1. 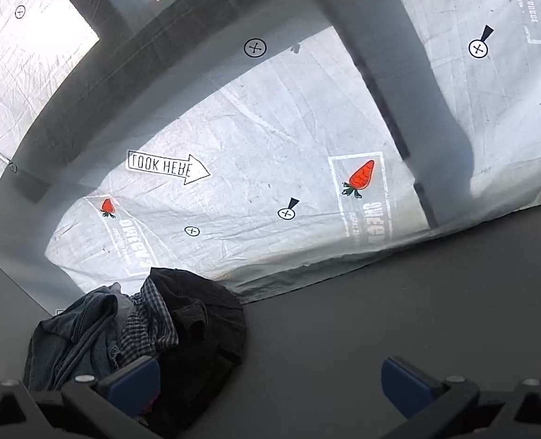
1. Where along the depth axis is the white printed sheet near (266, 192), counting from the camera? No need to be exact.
555mm.
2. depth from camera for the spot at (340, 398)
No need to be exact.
385mm.
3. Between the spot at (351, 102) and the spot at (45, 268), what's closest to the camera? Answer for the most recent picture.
The spot at (351, 102).
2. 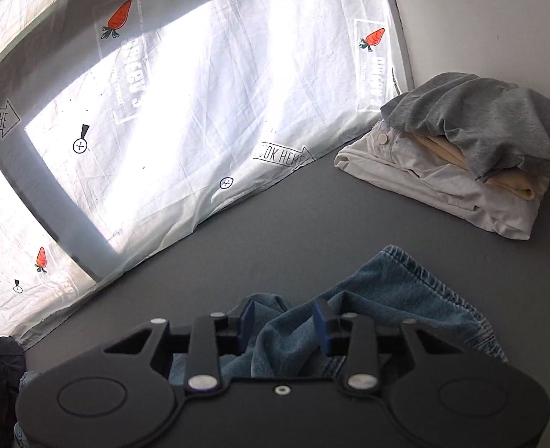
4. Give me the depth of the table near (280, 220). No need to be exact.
437mm.
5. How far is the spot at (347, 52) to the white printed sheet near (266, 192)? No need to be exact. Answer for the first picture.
254mm.
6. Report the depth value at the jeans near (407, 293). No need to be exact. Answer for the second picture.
228mm.
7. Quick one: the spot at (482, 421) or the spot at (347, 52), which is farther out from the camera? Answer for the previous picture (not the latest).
The spot at (347, 52).
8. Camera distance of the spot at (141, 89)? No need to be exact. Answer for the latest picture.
359mm.
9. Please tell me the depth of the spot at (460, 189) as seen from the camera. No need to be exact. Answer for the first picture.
470mm.
